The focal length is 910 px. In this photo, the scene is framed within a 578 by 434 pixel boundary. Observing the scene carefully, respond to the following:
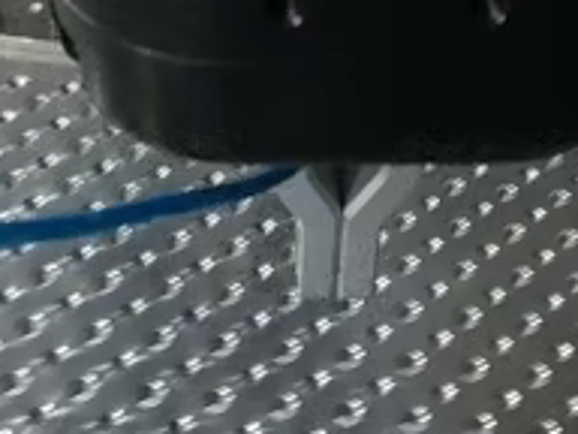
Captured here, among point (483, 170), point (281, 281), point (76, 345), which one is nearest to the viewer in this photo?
point (76, 345)

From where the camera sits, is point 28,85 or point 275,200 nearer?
point 275,200

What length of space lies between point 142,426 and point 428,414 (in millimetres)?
86

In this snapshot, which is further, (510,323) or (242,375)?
(510,323)

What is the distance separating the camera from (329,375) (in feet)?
0.93

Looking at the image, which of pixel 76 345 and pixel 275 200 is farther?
pixel 275 200

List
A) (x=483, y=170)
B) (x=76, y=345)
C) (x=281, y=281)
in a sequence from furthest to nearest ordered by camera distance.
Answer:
(x=483, y=170) > (x=281, y=281) > (x=76, y=345)

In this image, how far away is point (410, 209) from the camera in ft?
1.10

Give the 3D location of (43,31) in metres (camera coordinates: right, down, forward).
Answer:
(-0.098, -0.074, 0.366)

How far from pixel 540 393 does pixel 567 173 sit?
0.10 meters

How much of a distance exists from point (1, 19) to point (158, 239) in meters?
0.13

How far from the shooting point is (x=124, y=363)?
277 millimetres

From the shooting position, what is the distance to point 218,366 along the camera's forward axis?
280 mm

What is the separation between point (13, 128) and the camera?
13.26 inches

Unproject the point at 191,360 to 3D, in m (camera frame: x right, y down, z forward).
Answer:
(-0.030, 0.044, 0.280)

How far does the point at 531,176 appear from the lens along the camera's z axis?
1.153ft

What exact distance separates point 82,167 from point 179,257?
53 mm

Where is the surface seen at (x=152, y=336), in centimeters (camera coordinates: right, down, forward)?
(-4.3, 3.7, 28.4)

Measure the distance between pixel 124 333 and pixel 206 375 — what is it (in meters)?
0.03

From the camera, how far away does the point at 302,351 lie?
287 millimetres

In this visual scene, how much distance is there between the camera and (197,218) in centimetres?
31.9

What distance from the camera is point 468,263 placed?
1.040ft
